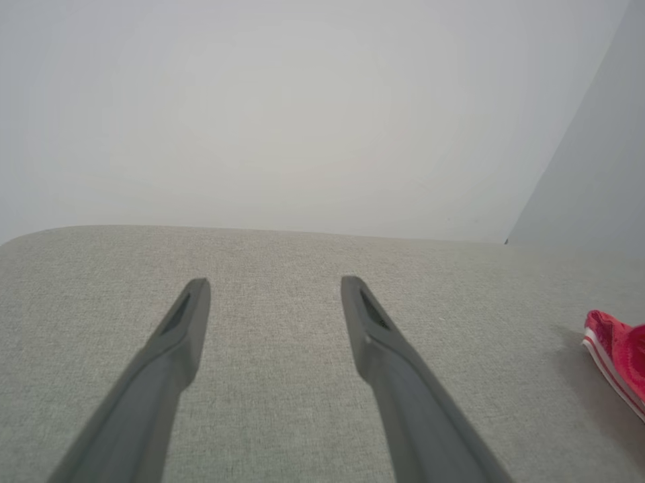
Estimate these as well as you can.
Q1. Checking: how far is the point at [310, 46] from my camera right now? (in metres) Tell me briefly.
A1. The camera is separated from the point at [310, 46] by 0.494 m.

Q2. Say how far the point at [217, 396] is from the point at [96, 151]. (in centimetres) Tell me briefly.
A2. The Euclidean distance from the point at [217, 396] to the point at [96, 151] measures 48.2 cm.

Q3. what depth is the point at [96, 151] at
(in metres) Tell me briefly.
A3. Relative to the camera, the point at [96, 151] sits at a depth of 0.492 m.

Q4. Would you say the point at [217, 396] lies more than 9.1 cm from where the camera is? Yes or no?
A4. yes

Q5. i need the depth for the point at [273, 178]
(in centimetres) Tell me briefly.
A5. The point at [273, 178] sits 58.8 cm from the camera.

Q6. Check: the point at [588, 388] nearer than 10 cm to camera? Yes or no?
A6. no

